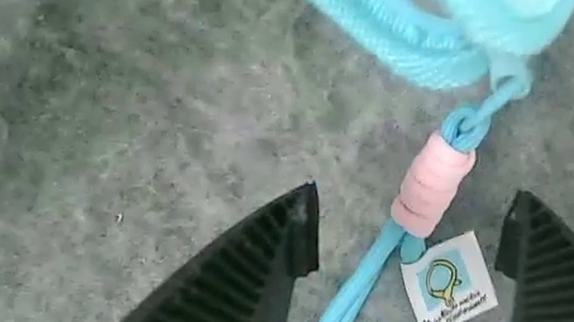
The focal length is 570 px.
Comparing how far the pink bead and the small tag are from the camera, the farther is the small tag.
